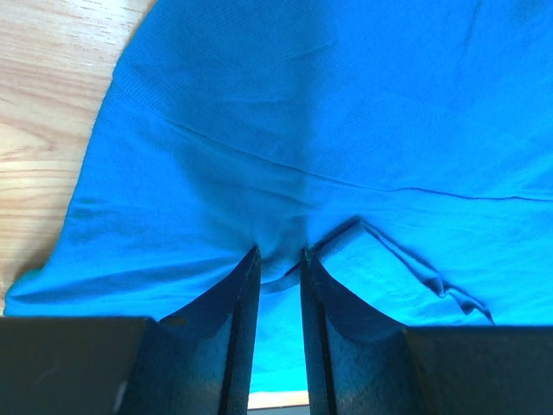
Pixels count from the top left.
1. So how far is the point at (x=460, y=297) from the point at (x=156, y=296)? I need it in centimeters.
17.3
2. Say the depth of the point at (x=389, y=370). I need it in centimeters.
3.9
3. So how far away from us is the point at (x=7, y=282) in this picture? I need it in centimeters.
14.5
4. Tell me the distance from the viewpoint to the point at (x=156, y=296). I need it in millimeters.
163
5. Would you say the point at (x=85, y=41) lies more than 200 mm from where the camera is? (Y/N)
N.
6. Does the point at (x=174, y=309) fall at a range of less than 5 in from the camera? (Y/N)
N.
